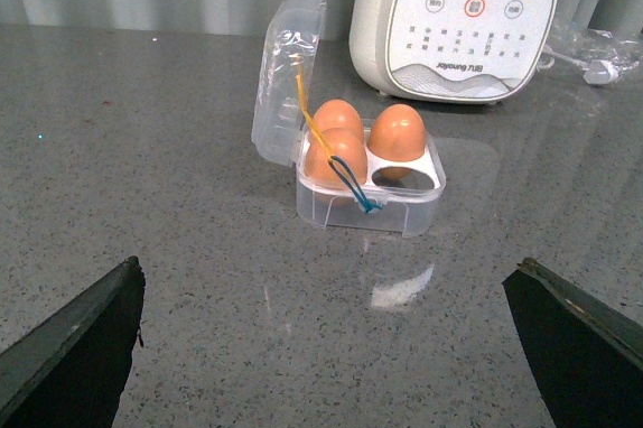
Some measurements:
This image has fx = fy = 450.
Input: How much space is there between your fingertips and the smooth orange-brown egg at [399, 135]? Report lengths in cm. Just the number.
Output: 24.0
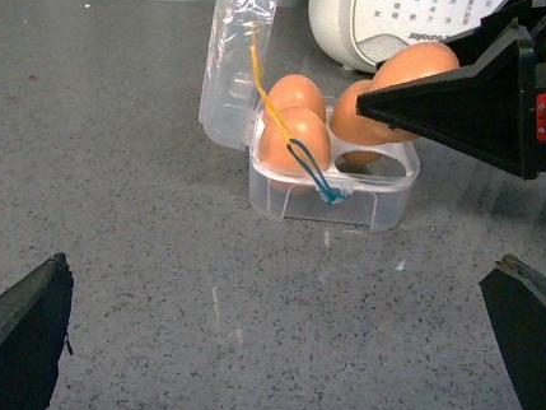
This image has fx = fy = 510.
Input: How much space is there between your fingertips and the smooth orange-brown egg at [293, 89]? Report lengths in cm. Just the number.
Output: 23.6
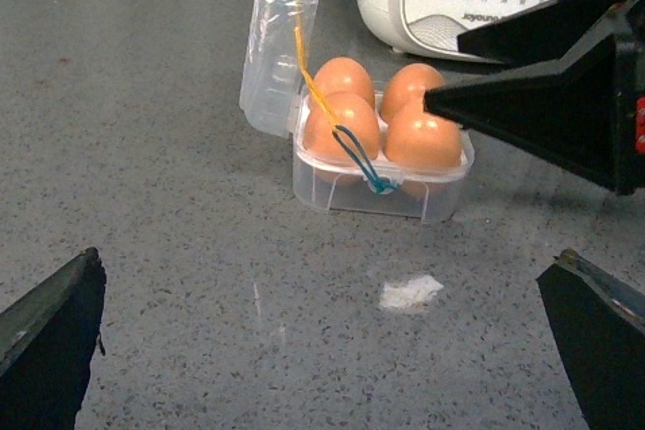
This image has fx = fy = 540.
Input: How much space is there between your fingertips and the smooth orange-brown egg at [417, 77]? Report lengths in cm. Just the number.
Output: 25.0
